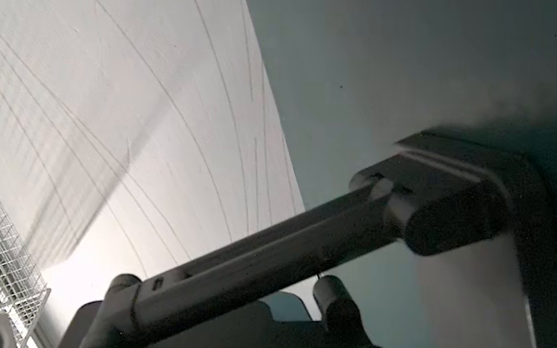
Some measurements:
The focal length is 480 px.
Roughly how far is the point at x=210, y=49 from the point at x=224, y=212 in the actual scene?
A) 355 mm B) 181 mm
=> B)
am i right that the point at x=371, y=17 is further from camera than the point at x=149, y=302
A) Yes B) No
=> A)
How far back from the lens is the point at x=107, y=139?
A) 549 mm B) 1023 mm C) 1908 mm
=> A)
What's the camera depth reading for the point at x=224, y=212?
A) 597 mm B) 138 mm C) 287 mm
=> A)
